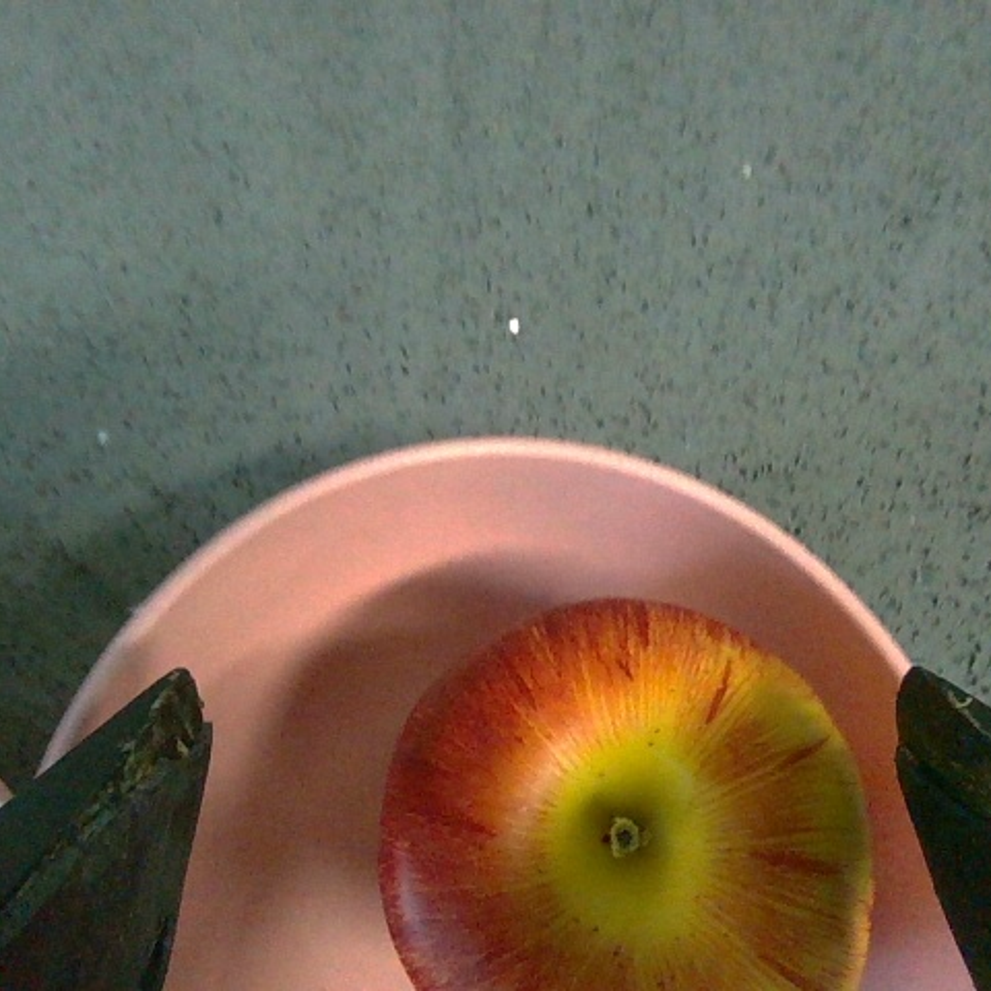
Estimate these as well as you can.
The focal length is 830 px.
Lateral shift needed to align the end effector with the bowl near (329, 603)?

From here, 3.2cm to the left.

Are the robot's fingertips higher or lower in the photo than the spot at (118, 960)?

In the photo, the robot's fingertips appear higher than the spot at (118, 960).

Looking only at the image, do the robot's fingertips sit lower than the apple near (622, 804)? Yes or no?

No.

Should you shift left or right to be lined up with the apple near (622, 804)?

Right, that's it.

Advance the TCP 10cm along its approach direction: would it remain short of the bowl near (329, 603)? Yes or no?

No.

